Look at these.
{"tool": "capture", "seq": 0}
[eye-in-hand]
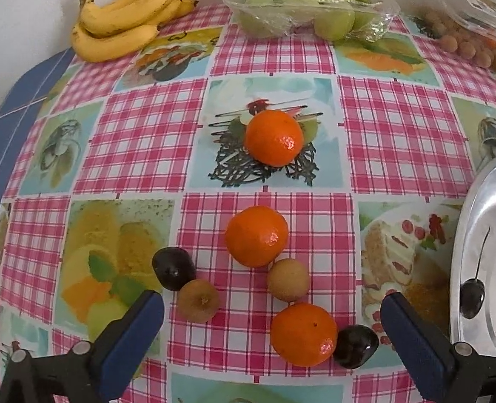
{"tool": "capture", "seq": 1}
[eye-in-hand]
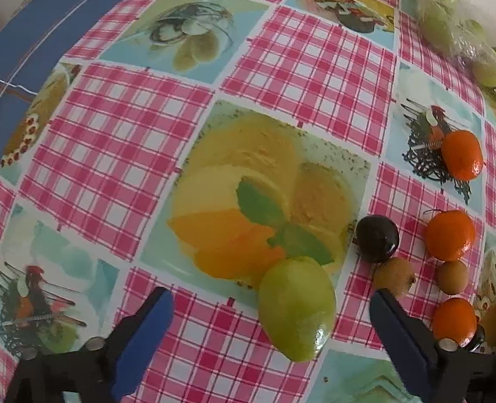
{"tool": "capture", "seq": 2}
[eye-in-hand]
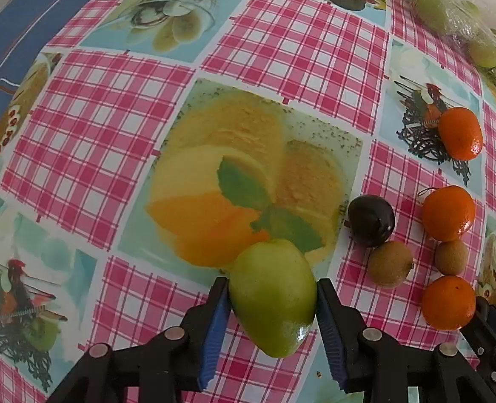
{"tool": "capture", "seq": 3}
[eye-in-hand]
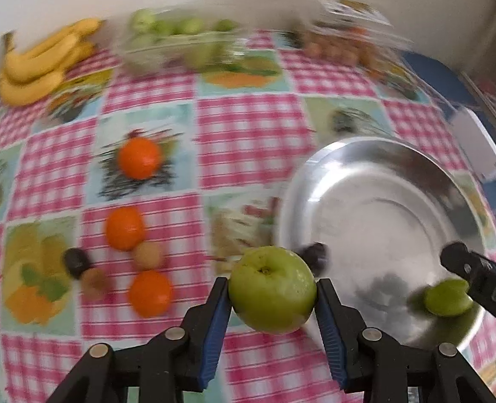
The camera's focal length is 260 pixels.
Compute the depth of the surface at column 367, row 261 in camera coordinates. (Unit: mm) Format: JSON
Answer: {"result_mm": 212}
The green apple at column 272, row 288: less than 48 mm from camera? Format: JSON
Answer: {"result": false}
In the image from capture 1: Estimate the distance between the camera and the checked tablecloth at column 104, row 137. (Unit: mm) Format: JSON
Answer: {"result_mm": 157}
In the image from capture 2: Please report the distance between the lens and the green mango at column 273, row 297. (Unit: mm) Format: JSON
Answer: {"result_mm": 95}
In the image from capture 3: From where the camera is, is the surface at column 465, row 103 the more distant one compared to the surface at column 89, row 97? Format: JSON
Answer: {"result": true}
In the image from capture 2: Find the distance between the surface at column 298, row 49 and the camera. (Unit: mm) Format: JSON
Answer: {"result_mm": 163}
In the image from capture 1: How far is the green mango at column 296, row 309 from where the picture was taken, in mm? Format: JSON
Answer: {"result_mm": 107}
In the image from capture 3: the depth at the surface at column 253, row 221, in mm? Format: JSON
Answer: {"result_mm": 224}
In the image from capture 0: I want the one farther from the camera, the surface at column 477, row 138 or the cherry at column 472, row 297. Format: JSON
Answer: {"result": "surface at column 477, row 138"}
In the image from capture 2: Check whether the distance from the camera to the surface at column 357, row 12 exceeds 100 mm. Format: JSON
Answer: {"result": true}
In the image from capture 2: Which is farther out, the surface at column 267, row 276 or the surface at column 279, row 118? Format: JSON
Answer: {"result": "surface at column 279, row 118"}
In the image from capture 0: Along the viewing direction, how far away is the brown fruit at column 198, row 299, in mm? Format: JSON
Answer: {"result_mm": 139}
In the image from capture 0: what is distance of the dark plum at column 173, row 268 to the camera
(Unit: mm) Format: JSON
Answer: {"result_mm": 147}
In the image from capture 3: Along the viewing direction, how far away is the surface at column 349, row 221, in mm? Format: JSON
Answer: {"result_mm": 228}
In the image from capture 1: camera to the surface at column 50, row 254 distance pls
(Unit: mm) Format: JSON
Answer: {"result_mm": 135}
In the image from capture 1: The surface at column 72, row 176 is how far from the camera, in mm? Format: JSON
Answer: {"result_mm": 149}
